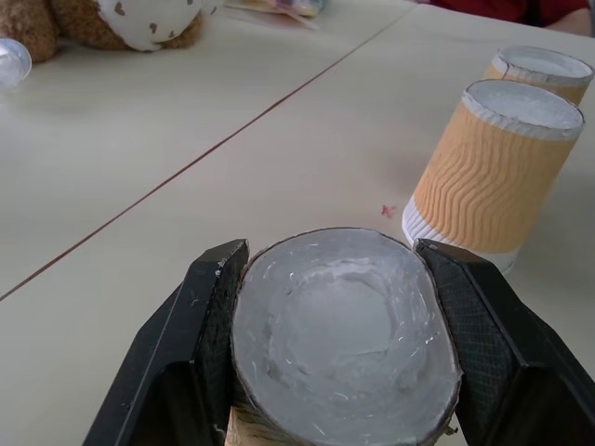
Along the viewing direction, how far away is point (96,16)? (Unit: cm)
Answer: approx. 34.7 cm
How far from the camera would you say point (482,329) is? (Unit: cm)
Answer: approx. 6.6 cm
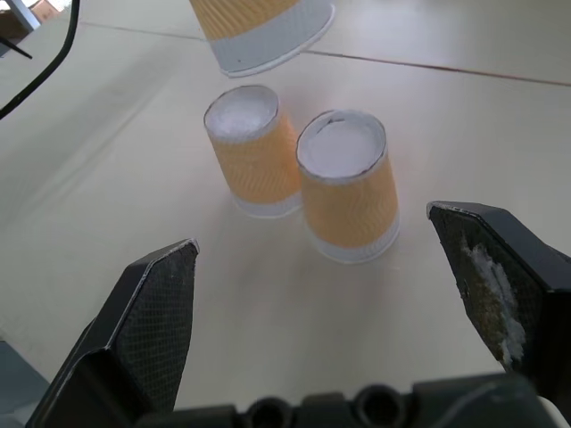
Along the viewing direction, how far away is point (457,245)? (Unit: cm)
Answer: approx. 8.6 cm
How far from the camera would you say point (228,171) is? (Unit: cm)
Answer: approx. 24.7 cm
